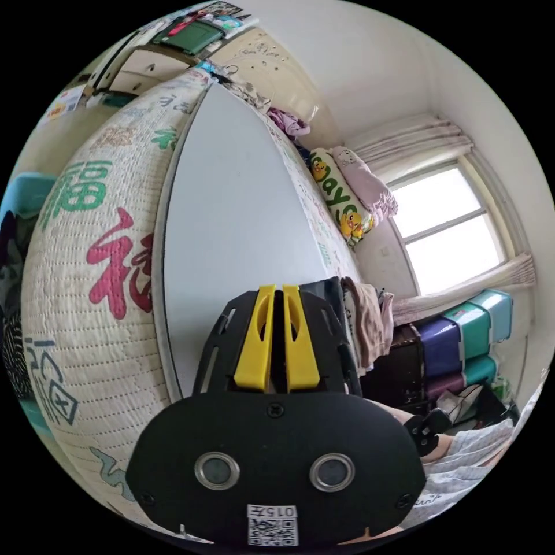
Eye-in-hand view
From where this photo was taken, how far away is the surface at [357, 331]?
~28.4 inches
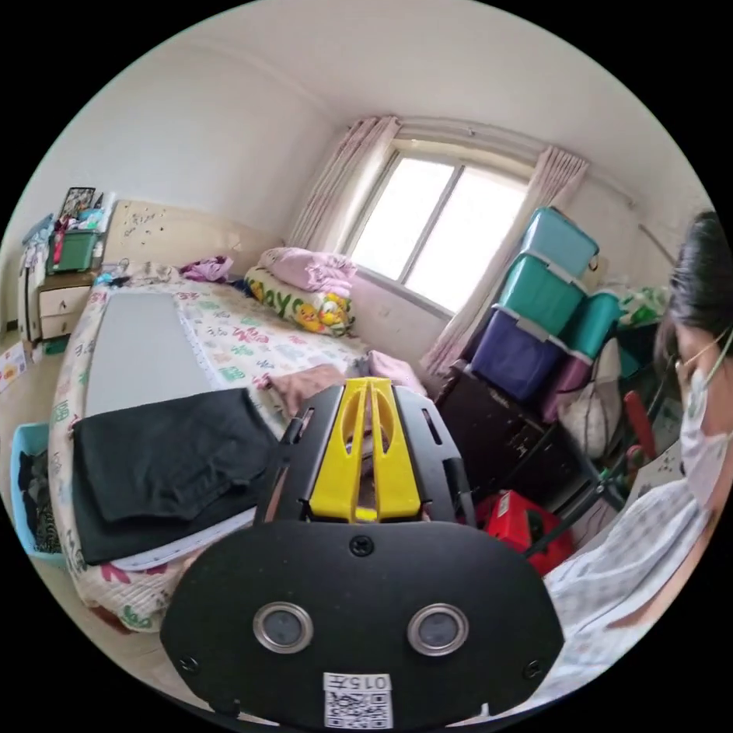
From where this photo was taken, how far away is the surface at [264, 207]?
~93.0 inches
